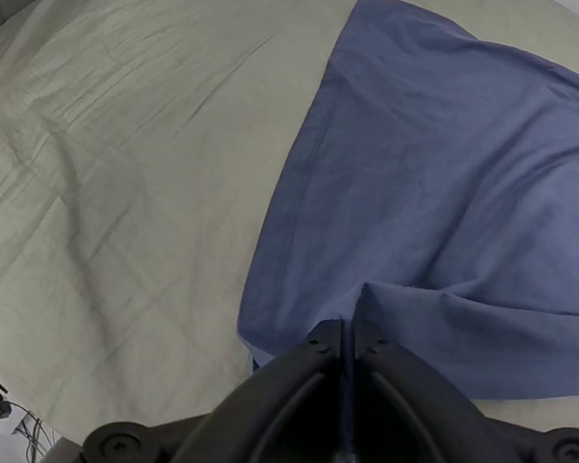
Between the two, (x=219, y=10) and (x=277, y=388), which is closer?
(x=277, y=388)

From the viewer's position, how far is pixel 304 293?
0.568 feet

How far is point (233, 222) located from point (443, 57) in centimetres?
29.0

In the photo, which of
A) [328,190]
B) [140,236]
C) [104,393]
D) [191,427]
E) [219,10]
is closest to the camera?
[191,427]

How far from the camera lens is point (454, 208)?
0.20 meters

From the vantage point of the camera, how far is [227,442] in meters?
0.06

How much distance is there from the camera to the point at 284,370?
3.26 inches

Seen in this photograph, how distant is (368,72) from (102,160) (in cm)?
24.1

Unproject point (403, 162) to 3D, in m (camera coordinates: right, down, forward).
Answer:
(0.084, -0.051, 0.219)

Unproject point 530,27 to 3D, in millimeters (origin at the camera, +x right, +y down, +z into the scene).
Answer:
(444, -380, 386)

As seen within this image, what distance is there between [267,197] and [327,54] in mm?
174

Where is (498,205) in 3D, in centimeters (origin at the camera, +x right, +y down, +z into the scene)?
(15.5, -1.6, 20.0)

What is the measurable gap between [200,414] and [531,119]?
379 millimetres

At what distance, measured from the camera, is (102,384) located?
14.3 cm

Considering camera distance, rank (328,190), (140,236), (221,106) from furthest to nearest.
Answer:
1. (221,106)
2. (328,190)
3. (140,236)

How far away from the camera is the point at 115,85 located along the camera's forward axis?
9.75 inches

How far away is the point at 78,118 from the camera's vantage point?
0.23m

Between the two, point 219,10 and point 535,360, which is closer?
point 535,360

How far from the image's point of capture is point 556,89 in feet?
0.89

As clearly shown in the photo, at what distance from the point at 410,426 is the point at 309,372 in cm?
3.1

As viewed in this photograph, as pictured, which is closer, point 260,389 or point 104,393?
point 260,389

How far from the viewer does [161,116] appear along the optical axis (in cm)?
23.0

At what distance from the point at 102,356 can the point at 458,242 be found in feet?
0.74
